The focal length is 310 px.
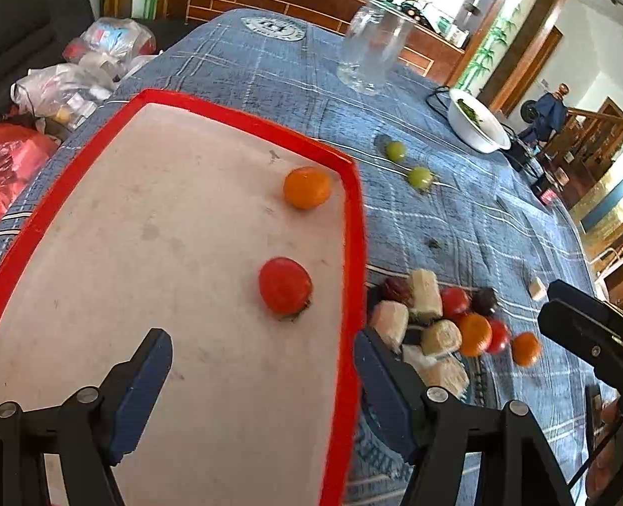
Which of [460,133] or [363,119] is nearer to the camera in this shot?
[363,119]

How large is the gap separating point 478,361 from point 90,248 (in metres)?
0.32

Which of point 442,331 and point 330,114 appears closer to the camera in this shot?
point 442,331

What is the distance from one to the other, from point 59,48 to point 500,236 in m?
1.21

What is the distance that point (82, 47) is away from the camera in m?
0.55

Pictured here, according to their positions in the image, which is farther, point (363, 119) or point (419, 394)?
point (363, 119)

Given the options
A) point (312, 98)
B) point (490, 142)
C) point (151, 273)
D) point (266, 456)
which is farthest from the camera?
point (490, 142)

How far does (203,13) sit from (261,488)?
4.430 feet

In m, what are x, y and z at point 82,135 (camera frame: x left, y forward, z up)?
(0.188, 0.191, 0.101)

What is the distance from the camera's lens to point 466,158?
39.3cm

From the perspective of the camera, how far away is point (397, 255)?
26.2 cm

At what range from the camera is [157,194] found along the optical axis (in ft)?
0.64

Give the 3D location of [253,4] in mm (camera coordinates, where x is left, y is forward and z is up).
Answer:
(169, 840, 907)

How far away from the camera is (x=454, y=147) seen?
458 mm

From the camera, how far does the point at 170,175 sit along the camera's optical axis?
0.21 m

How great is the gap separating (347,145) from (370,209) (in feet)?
0.31

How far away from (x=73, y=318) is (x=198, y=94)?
0.24 meters

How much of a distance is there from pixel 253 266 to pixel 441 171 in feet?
1.02

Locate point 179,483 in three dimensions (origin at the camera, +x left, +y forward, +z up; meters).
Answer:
(0.061, 0.113, -0.119)

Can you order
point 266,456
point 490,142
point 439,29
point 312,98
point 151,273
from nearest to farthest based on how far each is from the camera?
1. point 266,456
2. point 151,273
3. point 312,98
4. point 490,142
5. point 439,29

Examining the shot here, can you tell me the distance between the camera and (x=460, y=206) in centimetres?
34.4

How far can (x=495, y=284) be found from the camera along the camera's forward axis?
1.003 ft

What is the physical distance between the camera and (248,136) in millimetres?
254
